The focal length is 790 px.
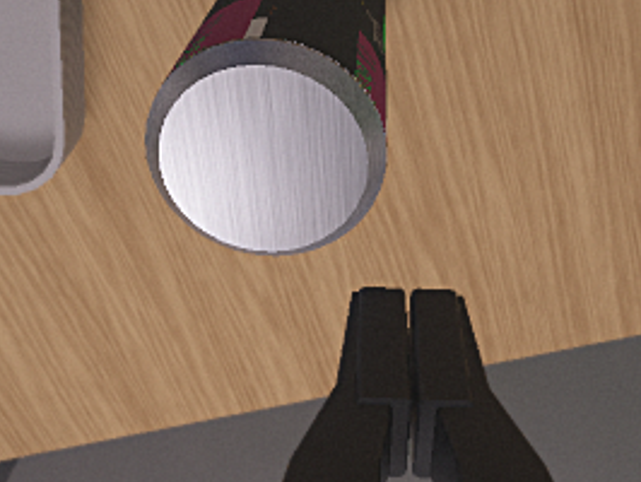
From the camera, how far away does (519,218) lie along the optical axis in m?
0.33

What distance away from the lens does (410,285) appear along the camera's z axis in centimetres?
35.0

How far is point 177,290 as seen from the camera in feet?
1.18

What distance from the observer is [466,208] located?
0.33 metres

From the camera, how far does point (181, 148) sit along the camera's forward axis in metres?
0.17

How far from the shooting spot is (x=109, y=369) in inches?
15.29

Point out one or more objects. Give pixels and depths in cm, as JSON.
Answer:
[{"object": "can", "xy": [280, 100], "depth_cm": 16.2}]
